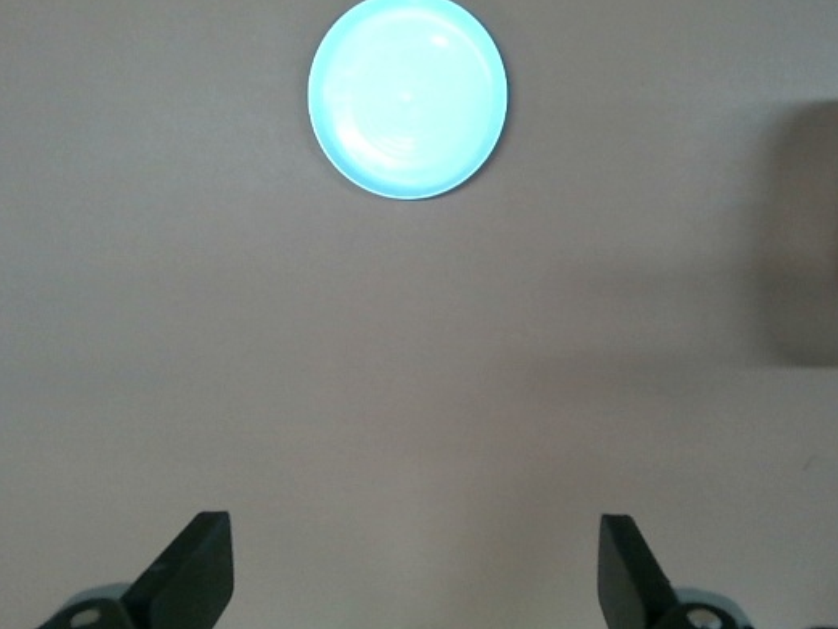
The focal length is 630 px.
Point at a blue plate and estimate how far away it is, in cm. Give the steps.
Location: (407, 74)
Opposite edges: (309, 95), (507, 95)
Size in pixels = 507 − 309 = 198 px
Real size ≈ 18.5 cm
Distance from the camera = focal length × real size ÷ size in pixels = 630 × 18.5 ÷ 198 = 58.9 cm
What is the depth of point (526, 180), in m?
0.602
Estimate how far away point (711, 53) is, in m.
0.574
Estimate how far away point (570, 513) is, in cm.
66.4
